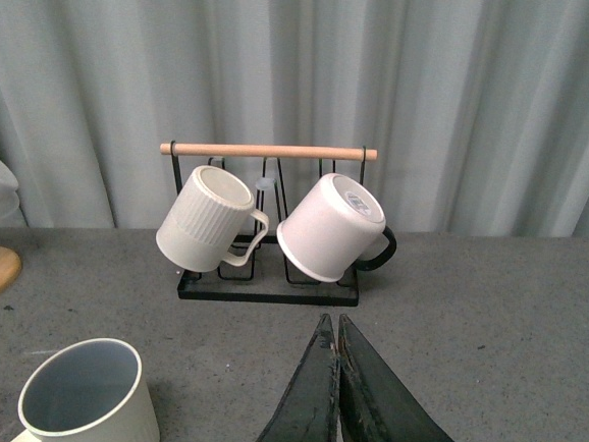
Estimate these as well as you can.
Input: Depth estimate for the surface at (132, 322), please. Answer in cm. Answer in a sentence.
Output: The surface at (132, 322) has a depth from the camera of 46.9cm.
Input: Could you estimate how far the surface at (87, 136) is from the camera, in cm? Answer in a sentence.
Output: From where the picture was taken, the surface at (87, 136) is about 58.0cm away.
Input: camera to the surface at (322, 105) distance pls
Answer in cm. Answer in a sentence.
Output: The z-distance from the camera to the surface at (322, 105) is 59.1cm.
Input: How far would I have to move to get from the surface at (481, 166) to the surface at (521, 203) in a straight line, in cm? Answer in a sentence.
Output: The distance separating the surface at (481, 166) and the surface at (521, 203) is roughly 8.6cm.
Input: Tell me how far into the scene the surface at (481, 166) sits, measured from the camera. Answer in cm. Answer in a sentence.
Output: From the viewpoint of this photo, the surface at (481, 166) is 63.4cm away.
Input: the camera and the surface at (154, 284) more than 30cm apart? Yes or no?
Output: yes
